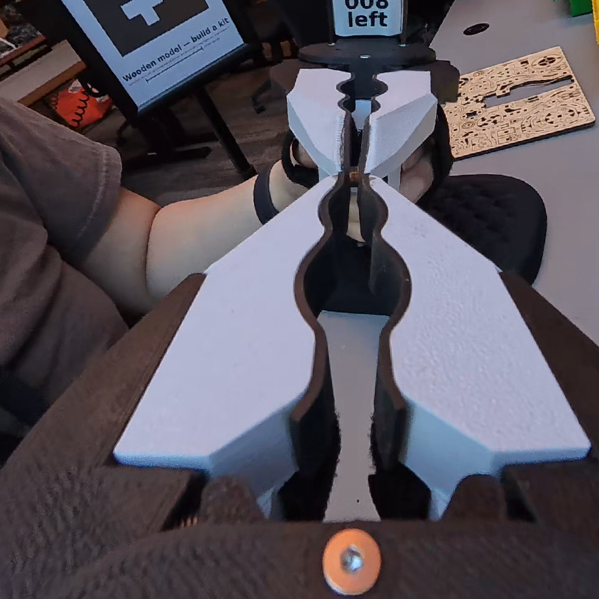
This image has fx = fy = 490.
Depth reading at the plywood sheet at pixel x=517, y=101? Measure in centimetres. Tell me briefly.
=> Looks like 42.3 centimeters.
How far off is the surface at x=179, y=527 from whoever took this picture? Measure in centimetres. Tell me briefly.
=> 6.5 centimeters, roughly.
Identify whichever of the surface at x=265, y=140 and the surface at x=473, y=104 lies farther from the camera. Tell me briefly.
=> It's the surface at x=265, y=140.
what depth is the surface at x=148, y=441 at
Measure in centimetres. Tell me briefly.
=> About 7.3 centimeters.
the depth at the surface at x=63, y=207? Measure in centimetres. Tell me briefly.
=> About 41.3 centimeters.
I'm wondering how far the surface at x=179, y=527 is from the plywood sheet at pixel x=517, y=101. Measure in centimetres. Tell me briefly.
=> That's roughly 47.2 centimeters.
